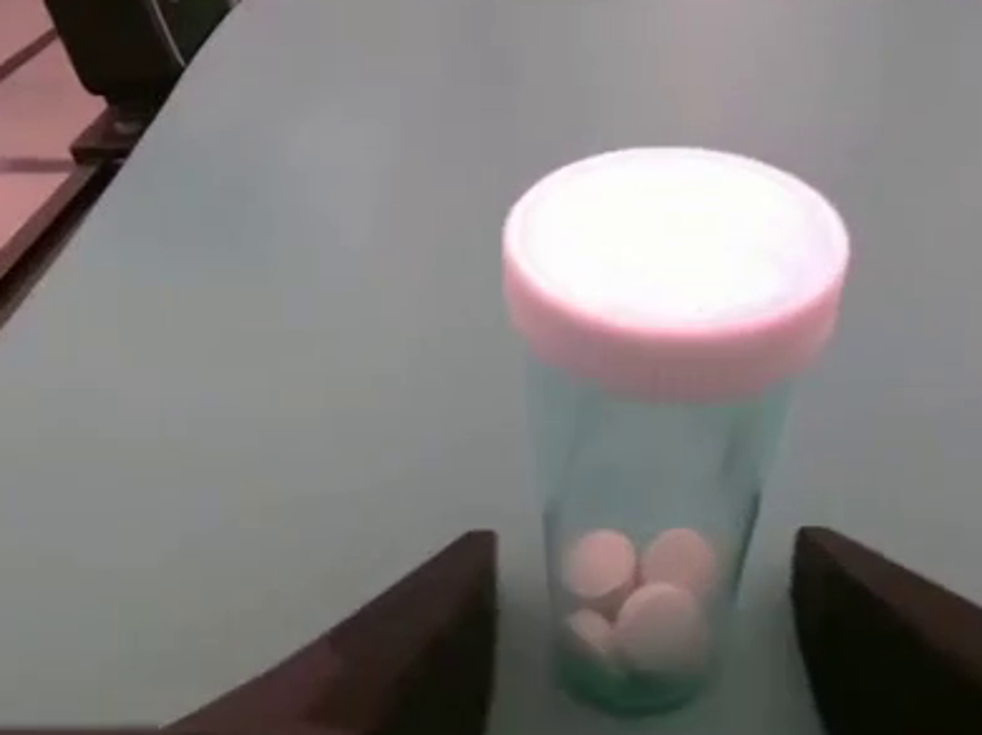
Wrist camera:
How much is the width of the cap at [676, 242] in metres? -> Just about 0.028 m.
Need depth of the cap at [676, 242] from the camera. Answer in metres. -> The cap at [676, 242] sits about 0.071 m away.
